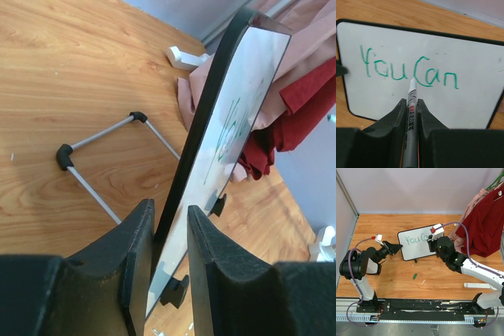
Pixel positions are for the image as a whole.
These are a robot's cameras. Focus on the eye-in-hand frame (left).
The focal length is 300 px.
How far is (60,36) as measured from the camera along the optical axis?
357 mm

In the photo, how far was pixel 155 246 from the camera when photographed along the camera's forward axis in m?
0.136

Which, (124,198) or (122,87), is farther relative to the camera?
(122,87)

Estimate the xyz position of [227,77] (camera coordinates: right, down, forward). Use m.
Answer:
(0.022, -0.034, 0.113)

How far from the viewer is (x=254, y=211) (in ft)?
1.754

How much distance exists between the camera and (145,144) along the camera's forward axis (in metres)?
0.380

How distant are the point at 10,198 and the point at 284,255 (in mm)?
475

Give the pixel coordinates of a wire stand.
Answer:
[66,158]

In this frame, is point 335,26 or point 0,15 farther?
point 335,26

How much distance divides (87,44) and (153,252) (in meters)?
0.338

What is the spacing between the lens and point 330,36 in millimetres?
416

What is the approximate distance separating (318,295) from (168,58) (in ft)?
1.955

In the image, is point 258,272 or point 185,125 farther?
point 185,125

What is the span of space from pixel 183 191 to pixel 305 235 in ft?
2.205

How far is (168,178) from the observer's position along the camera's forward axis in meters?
0.380

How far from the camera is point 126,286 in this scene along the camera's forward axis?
63mm

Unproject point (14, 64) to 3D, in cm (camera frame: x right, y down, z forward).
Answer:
(-14.2, -9.5, 27.9)

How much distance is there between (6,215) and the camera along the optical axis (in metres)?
0.206
